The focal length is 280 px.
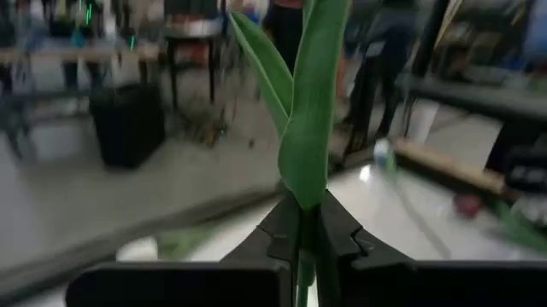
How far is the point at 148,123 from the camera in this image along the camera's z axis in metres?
2.457

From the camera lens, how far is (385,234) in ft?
1.495

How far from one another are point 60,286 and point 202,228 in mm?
182

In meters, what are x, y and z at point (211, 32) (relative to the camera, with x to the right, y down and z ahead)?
(-0.699, -1.341, 2.991)

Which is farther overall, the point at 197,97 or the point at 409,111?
the point at 197,97

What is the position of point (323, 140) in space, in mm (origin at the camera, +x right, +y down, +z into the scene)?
(16, -5, 93)

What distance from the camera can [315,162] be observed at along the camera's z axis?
9.4 cm

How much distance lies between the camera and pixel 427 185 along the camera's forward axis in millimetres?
607

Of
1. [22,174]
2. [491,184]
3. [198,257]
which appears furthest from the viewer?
[22,174]

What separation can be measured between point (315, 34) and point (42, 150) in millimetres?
3123

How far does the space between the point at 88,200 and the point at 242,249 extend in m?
2.202

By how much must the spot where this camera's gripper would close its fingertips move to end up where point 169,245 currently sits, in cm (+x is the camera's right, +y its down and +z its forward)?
(-15.9, 10.6, 27.7)

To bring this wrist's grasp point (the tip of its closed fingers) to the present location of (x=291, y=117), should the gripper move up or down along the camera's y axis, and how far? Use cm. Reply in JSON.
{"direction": "up", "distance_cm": 3.2}

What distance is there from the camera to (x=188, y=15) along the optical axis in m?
2.925

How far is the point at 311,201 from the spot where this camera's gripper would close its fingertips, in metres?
0.016

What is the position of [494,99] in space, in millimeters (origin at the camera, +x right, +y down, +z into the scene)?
(605, -158, 759)

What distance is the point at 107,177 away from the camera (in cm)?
212.0

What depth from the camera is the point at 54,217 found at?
1688mm

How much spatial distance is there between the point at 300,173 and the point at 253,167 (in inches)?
90.57

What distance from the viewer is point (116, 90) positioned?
7.481 feet

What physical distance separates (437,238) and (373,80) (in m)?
2.133

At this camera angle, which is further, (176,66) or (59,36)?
(176,66)

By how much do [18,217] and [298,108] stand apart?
7.439ft

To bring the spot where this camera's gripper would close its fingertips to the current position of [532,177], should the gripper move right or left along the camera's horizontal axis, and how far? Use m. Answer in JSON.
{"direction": "right", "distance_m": 0.326}

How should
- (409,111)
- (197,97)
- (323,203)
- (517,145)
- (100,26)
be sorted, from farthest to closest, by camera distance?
(197,97)
(100,26)
(409,111)
(517,145)
(323,203)

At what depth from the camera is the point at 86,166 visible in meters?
2.241
